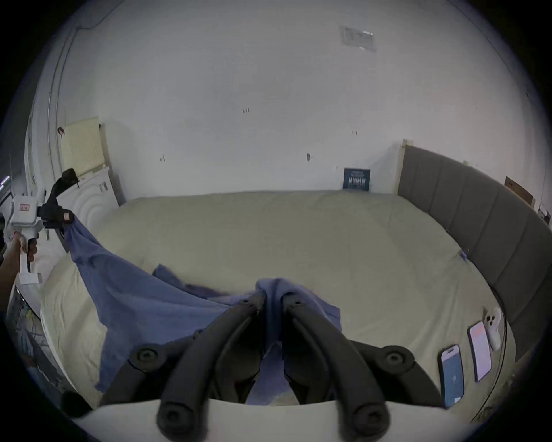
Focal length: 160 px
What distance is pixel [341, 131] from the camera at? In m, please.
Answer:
0.781
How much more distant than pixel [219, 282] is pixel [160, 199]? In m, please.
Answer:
0.582
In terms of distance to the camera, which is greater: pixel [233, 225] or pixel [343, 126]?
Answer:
pixel [343, 126]
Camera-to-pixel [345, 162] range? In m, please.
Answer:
0.869
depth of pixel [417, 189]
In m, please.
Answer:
0.623
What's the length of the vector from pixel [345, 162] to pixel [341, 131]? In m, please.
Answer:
0.181
